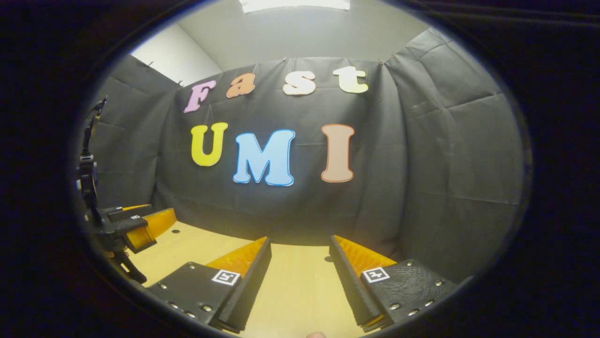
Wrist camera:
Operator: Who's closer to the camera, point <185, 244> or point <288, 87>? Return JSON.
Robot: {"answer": "point <185, 244>"}
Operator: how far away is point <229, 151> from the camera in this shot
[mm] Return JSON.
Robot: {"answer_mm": 796}
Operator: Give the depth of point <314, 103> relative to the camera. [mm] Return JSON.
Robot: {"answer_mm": 759}
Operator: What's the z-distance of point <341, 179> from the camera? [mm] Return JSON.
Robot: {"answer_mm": 690}
